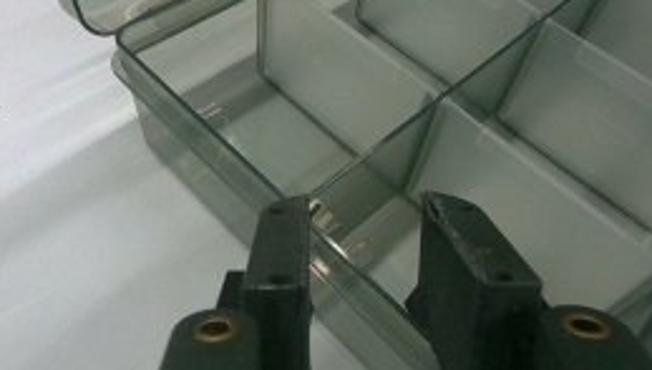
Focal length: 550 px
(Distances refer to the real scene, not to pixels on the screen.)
spatial distance the spot at [179, 190] to the spot at [200, 44]	4.3 cm
spatial distance the spot at [524, 247] to the spot at [545, 185]	1.9 cm
spatial distance the spot at [79, 129] to the spot at [363, 46]	9.1 cm
depth of the spot at [545, 185]	12.4 cm
the spot at [393, 260] depth estimate	15.2 cm
the spot at [179, 190] depth (from camera)	15.8 cm
